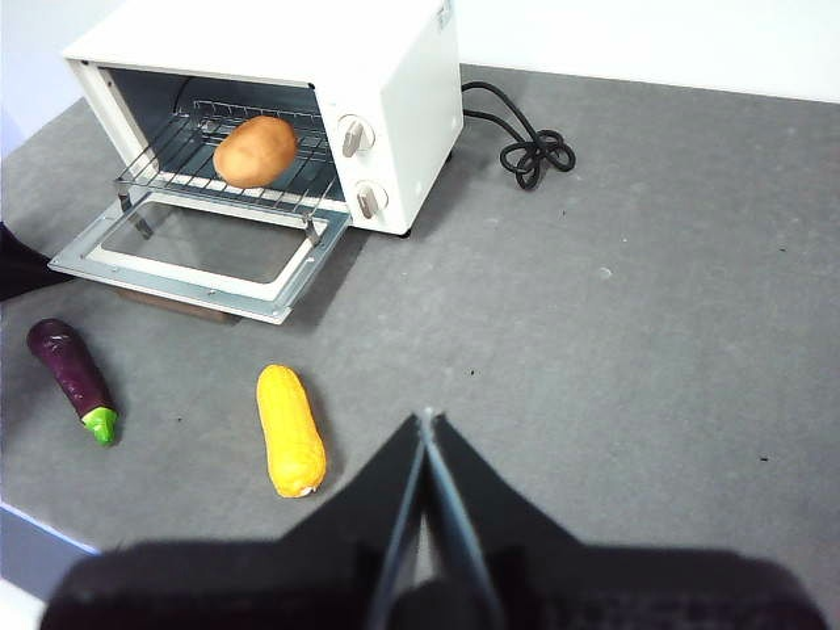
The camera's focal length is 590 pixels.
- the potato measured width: 61 mm
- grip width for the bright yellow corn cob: 44 mm
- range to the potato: 586 mm
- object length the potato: 87 mm
